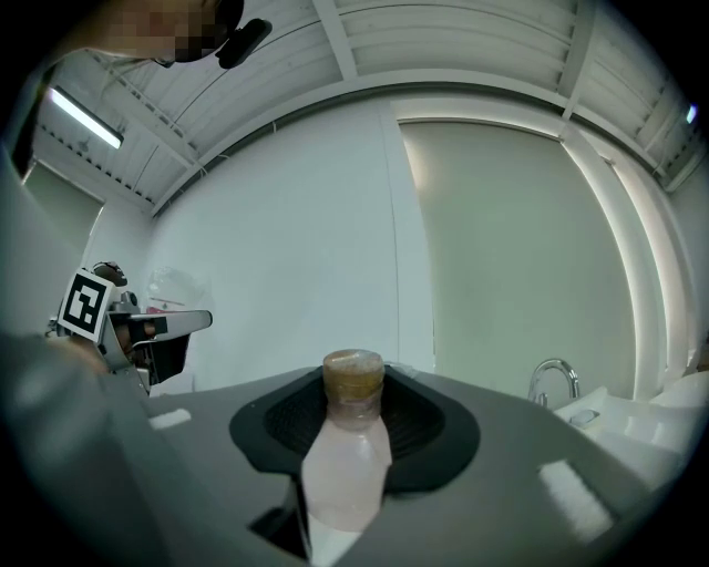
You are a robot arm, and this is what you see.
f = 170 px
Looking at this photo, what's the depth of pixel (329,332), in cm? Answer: 48.8
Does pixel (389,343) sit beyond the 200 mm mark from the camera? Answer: yes
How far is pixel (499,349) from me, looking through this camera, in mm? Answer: 492
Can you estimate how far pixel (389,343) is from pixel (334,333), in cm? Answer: 16.4
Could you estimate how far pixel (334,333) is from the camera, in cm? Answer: 48.3
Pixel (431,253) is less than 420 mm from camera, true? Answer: no
